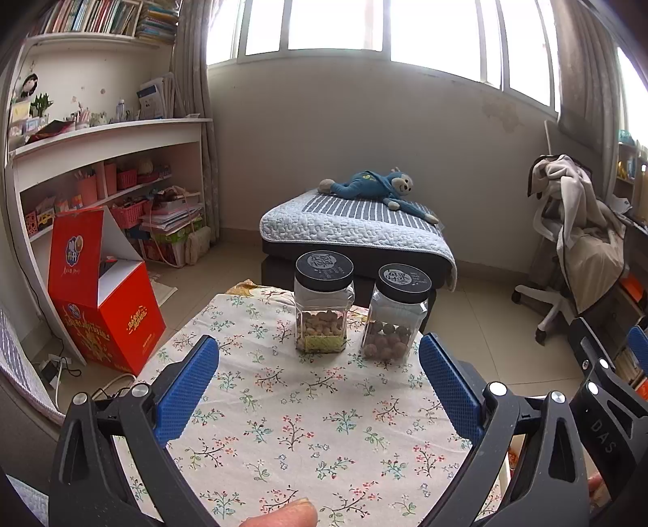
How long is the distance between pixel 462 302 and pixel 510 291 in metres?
0.439

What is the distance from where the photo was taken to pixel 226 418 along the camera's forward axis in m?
0.306

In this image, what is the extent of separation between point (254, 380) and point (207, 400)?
88mm

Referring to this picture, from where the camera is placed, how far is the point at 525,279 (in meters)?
1.147

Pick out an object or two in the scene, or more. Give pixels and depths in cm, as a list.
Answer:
- floral tabletop (284, 426): 30.9 cm

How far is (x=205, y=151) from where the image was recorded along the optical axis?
44.64 inches

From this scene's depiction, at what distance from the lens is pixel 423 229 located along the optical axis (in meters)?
0.685

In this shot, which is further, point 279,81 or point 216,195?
point 216,195

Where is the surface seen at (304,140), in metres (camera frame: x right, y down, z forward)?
(-0.073, -0.627, 1.111)

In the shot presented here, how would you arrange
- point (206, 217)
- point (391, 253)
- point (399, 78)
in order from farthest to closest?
1. point (206, 217)
2. point (399, 78)
3. point (391, 253)

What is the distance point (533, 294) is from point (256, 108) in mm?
1762

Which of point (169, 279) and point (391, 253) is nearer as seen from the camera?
point (391, 253)

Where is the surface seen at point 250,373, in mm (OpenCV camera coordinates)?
(-116, 178, 387)

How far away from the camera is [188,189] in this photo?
1.215m

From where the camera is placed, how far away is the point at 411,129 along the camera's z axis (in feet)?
3.229

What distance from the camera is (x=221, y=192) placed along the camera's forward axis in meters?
1.323

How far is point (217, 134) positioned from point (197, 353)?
1.412 metres

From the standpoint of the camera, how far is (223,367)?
1.288 feet
